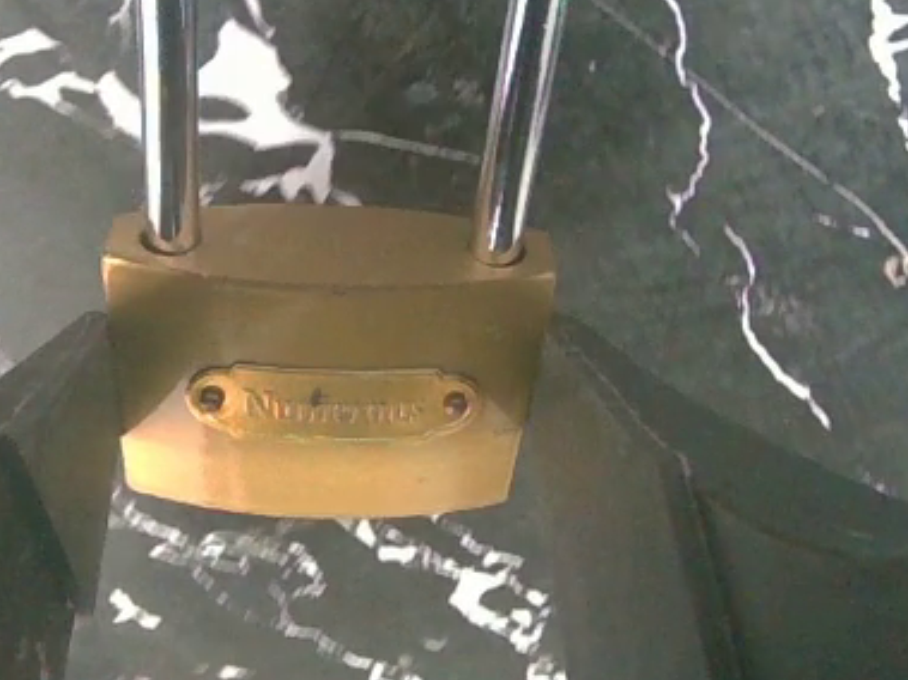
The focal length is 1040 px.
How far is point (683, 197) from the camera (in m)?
0.158
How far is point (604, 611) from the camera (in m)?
0.101
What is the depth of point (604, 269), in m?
0.168
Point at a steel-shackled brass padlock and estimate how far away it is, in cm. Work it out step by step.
Pixel: (324, 334)
Edges: (142, 55), (549, 84)
Size in the image = √((549 − 142)² + (84 − 55)²) = 408 px
Actual size ≈ 4.6 cm
Depth = focal length × actual size ÷ size in the image = 1040 × 4.6 ÷ 408 = 11.7 cm
